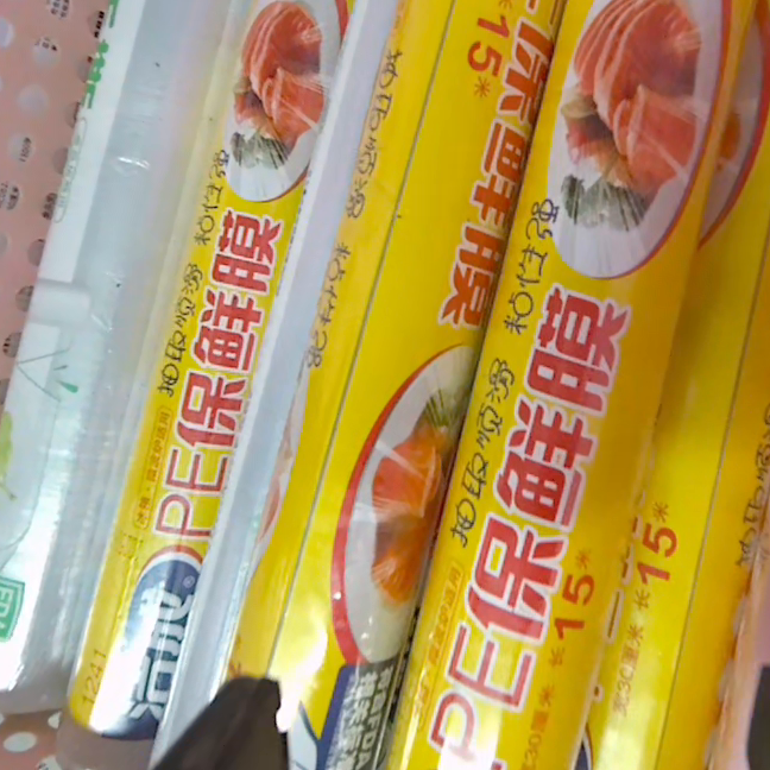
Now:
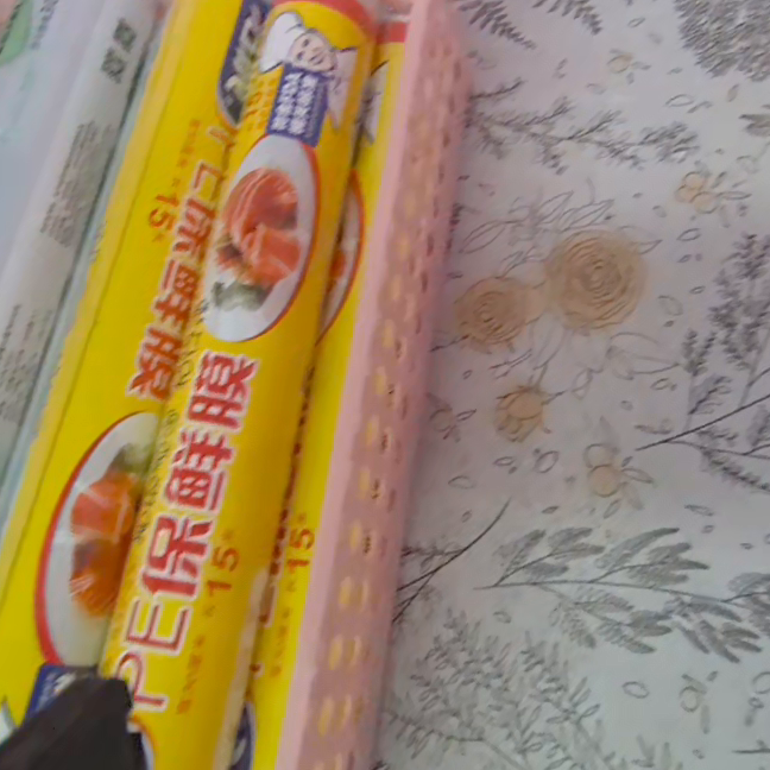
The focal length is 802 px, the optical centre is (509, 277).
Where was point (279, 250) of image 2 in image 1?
[667, 131]
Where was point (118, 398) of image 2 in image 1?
[427, 328]
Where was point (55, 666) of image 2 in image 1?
[358, 665]
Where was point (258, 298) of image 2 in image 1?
[634, 211]
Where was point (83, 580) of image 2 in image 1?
[387, 565]
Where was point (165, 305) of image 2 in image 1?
[487, 194]
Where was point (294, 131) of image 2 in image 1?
out of view
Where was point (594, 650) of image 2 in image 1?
out of view
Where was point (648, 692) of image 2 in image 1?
out of view
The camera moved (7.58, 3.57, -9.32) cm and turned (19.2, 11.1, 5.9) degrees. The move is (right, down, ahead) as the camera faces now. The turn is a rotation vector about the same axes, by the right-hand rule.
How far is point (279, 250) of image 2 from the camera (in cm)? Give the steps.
Match in image 1: (667, 131)
Lens distortion: small, but non-square pixels can throw off triangulation
Depth ≈ 26.6 cm
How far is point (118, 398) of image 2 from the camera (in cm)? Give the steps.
Match in image 1: (427, 328)
Lens distortion: small
With the camera's turn undone = (427, 328) rotated by (-19.2, -11.1, -5.9) degrees = (271, 642)
Parallax in y = 642 - 398 = 244 px
Pixels from centre = 642 - 277 = 365 px
Depth = (focal length × move down - pixels from centre × move ahead) / parallax = (802 × 3.57 - 365 × (-9.32)) / 244 = (2863.14 - (-3401.8)) / 244 = 6264.94 / 244 = 25.7 cm
